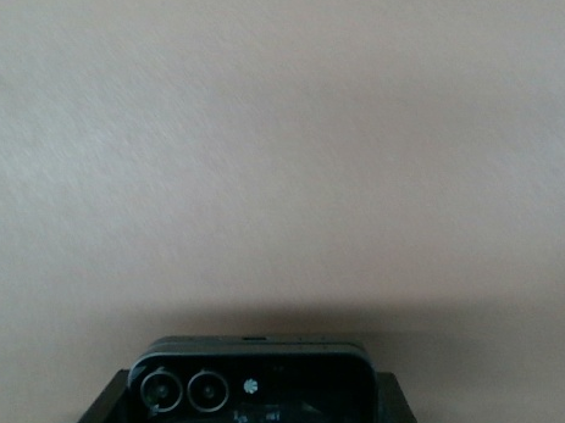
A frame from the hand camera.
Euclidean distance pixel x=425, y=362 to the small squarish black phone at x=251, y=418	2.9 inches
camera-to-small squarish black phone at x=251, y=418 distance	5.2 inches
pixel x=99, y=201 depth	6.5 inches
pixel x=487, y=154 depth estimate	7.1 inches
